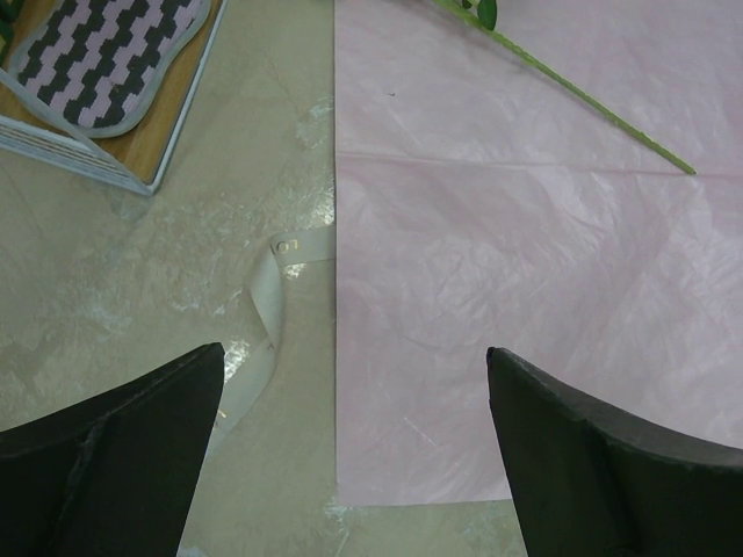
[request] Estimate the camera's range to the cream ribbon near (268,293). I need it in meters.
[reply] 0.320
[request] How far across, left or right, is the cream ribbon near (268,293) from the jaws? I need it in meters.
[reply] left by 0.069
